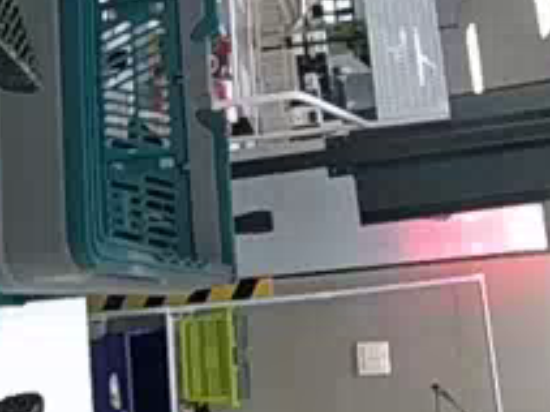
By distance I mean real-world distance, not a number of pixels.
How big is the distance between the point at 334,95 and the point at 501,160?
7.793m

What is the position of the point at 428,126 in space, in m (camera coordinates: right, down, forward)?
(0.419, -0.215, 1.563)

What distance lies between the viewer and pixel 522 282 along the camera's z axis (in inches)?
84.49

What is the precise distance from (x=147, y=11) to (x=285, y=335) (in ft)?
5.968

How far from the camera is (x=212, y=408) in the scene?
2.273 m

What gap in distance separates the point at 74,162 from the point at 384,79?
4.715 ft

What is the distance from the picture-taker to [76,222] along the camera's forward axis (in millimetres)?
274

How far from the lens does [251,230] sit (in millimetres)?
1849

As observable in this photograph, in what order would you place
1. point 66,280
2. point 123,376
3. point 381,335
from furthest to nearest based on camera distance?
point 381,335, point 123,376, point 66,280

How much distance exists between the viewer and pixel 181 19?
1.980 feet

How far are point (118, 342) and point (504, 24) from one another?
15.694 ft

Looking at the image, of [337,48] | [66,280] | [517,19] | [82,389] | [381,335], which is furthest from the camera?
[337,48]

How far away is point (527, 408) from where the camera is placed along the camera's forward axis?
6.779 ft

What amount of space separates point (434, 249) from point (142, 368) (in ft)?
4.014

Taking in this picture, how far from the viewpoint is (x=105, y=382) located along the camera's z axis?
1776mm

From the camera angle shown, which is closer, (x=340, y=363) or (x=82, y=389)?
(x=82, y=389)

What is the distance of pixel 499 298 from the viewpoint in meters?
2.152

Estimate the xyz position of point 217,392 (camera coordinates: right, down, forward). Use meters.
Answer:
(-0.201, 0.652, 1.939)

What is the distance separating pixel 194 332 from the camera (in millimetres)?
1997

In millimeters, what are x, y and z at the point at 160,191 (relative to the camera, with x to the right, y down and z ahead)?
(-119, -14, 587)

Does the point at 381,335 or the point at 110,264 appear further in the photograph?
the point at 381,335

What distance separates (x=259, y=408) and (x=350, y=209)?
2.894 ft

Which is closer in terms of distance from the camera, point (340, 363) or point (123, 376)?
point (123, 376)
